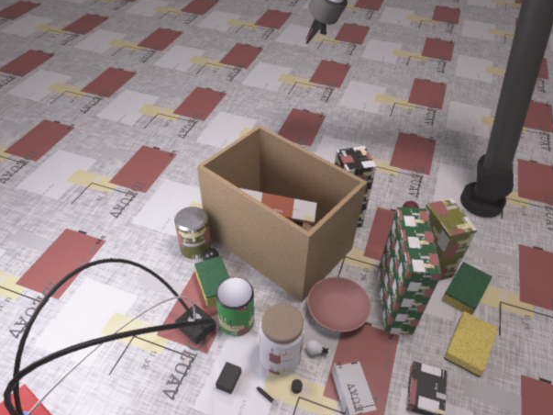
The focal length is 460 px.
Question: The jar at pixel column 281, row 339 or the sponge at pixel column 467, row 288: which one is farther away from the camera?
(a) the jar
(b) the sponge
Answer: b

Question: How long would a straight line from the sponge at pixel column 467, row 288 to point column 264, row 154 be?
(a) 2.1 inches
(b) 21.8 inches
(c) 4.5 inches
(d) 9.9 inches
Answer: b

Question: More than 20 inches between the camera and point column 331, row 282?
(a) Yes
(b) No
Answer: a

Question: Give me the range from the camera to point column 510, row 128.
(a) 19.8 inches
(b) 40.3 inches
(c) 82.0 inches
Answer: b

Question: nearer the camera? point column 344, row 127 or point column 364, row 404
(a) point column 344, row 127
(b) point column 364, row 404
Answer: b

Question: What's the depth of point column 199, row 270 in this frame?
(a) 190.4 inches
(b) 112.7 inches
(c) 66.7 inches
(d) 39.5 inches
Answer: d

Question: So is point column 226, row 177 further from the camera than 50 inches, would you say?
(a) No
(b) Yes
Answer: a

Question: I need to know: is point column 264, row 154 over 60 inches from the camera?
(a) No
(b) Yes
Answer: a

